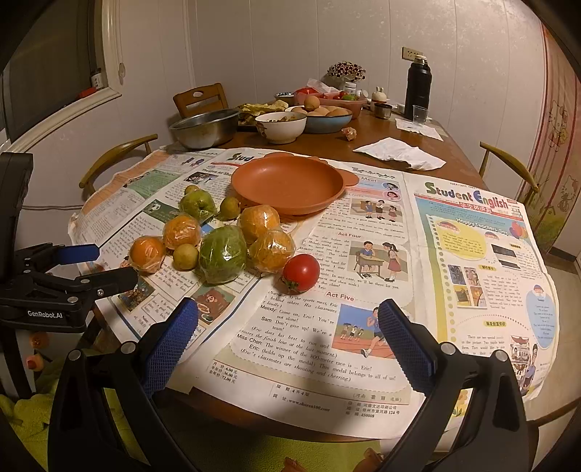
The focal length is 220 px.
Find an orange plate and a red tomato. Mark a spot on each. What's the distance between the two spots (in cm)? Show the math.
Orange plate: at (293, 184), depth ~ 31.3 cm
Red tomato: at (301, 271), depth ~ 17.4 cm
Offset in the image plane ~ 10.4 cm
Depth offset = 31.3 - 17.4 = 13.9 cm
Total distance = sqrt(offset in the image plane**2 + depth offset**2) = sqrt(10.4**2 + 13.9**2) = 17.4 cm
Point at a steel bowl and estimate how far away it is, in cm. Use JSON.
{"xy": [212, 128], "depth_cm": 43.3}
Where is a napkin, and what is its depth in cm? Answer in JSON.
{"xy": [386, 150], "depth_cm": 42.8}
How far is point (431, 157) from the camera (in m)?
0.413
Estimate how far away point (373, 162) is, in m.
0.379
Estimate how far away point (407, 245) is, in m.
0.220
